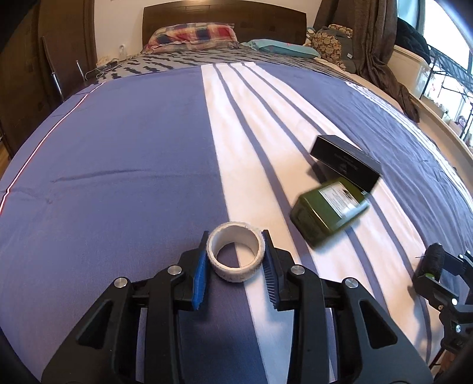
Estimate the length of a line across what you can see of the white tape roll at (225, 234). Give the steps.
Actual size ≈ 3.3 cm
Opposite edges: (208, 237), (260, 264)
Size in the image = √((260 - 208)² + (264 - 237)²) = 59 px
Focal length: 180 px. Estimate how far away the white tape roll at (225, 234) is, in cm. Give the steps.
Distance = focal length × actual size / size in the image = 180 × 3.3 / 59 = 10.1 cm
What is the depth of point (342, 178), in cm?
14.1
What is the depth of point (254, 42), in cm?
100.8
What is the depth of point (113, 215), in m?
0.130
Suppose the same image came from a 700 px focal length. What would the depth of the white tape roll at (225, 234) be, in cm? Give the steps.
Distance = focal length × actual size / size in the image = 700 × 3.3 / 59 = 39.2 cm
